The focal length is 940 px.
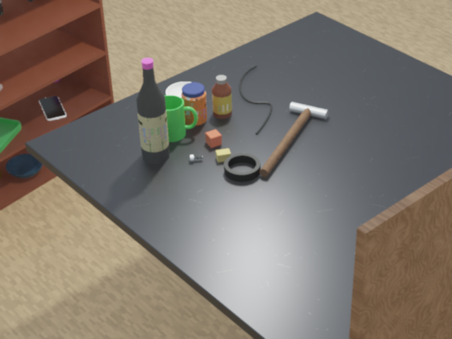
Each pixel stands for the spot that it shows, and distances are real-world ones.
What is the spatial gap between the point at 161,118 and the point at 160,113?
16mm

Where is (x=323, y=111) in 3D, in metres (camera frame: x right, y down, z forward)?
(0.278, -0.167, 2.699)

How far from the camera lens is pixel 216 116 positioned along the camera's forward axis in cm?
273.2

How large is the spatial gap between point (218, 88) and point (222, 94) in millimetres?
22

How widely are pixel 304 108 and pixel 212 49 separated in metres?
1.735

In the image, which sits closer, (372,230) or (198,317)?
(372,230)

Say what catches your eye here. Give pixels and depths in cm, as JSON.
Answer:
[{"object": "hammer", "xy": [292, 133], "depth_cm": 261.8}]

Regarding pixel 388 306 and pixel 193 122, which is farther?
pixel 193 122

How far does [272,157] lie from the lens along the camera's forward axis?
8.292 feet

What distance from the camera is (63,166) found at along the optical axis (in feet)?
8.412

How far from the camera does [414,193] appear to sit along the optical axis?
166.7 centimetres

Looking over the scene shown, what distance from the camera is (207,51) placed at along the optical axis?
4371 mm

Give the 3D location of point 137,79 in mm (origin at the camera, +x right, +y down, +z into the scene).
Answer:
(-395, -401, 4192)

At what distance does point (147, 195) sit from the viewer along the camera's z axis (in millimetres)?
2449

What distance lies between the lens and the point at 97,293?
10.199ft

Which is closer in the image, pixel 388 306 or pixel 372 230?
pixel 372 230

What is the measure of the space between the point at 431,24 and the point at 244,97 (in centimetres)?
201.3

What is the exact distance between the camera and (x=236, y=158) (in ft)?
8.343
